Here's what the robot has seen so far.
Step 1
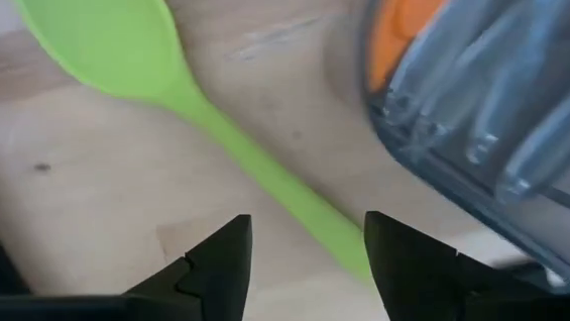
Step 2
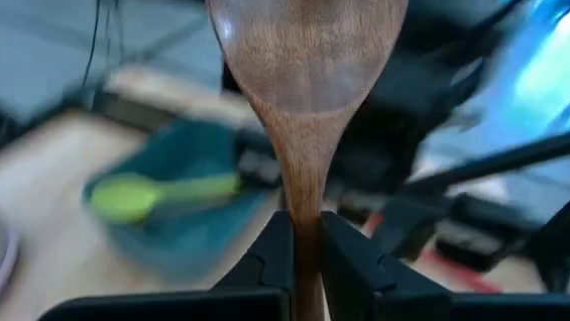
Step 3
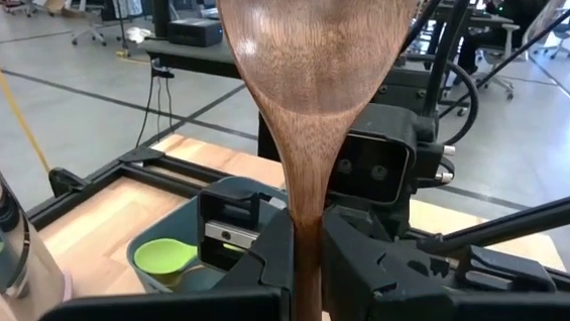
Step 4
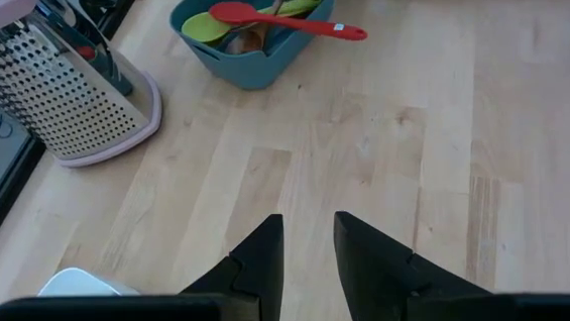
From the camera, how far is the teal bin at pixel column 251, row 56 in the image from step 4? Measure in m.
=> 0.370
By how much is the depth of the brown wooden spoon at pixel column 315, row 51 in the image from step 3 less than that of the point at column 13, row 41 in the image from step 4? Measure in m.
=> 0.175
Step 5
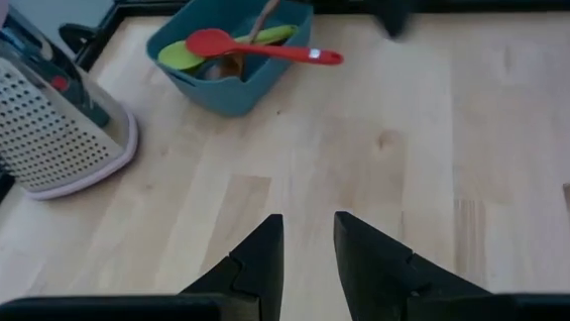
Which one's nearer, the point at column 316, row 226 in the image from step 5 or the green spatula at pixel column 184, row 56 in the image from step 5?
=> point at column 316, row 226 in the image from step 5
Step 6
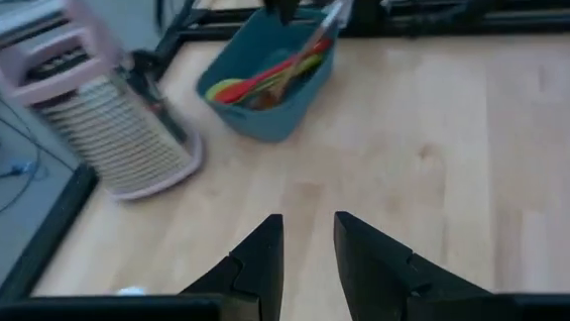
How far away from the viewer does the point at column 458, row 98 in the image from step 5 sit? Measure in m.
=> 0.384
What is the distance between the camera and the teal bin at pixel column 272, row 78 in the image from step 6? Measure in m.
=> 0.472
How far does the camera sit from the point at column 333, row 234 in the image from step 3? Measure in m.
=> 0.088
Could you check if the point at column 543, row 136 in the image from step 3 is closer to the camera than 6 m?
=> Yes.
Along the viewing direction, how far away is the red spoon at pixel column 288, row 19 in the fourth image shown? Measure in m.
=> 0.398
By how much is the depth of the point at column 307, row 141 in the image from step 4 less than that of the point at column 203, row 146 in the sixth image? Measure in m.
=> 0.113
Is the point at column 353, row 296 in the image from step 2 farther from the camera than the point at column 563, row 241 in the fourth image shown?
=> No.
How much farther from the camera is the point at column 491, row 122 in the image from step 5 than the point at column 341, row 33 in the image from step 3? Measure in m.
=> 0.262
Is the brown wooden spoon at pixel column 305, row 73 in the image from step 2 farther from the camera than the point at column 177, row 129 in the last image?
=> No.
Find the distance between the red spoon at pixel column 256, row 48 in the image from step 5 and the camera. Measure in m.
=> 0.397
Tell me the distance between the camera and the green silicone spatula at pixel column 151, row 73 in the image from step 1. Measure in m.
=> 0.132
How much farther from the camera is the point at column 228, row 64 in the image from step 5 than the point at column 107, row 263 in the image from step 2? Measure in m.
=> 0.097
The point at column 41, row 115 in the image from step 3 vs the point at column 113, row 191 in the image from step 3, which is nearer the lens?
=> point at column 113, row 191 in the image from step 3
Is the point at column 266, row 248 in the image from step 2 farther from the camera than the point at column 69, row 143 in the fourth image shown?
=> No.
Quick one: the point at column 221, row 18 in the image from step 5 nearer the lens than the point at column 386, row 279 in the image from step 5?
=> No.
